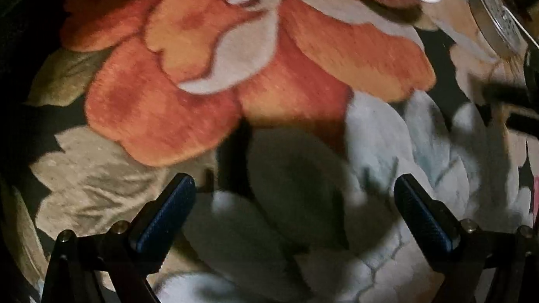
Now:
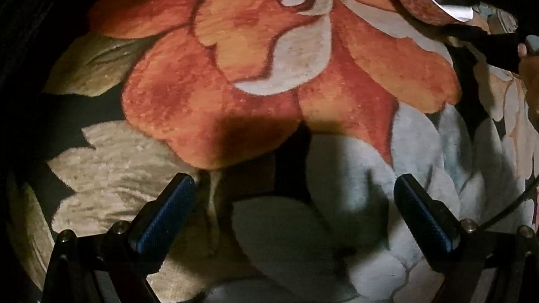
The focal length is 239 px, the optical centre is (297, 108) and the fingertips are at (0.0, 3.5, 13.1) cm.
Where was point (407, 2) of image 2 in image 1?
out of view
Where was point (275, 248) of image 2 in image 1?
[221, 243]
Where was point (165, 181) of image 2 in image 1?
[120, 178]
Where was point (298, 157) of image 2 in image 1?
[240, 152]
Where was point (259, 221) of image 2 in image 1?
[205, 216]
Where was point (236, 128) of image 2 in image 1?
[179, 127]
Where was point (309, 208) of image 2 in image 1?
[253, 204]
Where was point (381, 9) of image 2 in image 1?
out of view
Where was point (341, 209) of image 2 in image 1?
[287, 205]
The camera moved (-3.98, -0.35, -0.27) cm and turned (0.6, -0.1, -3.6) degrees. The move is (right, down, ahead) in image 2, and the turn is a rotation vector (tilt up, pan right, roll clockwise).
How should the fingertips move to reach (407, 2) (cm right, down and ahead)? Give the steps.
In image 1: out of view, so can't triangulate
Depth by eye ≈ 20.8 cm
Right of the camera ≈ 11.3 cm
Down from the camera ≈ -10.8 cm
Offset = (right, down, depth) − fingertips = (11.3, -10.8, 20.8) − (0.0, 3.5, 13.1) = (11.3, -14.3, 7.7) cm
Between the fingers? no
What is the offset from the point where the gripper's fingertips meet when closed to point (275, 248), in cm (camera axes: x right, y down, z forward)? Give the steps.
In image 1: (221, 243)
Lens distortion: too large to triangulate
Depth by eye ≈ 13.0 cm
Right of the camera ≈ -1.3 cm
Down from the camera ≈ 8.8 cm
Offset = (right, down, depth) − fingertips = (-1.3, 8.8, 13.0) − (0.0, 3.5, 13.1) = (-1.3, 5.3, -0.1) cm
Between the fingers? no
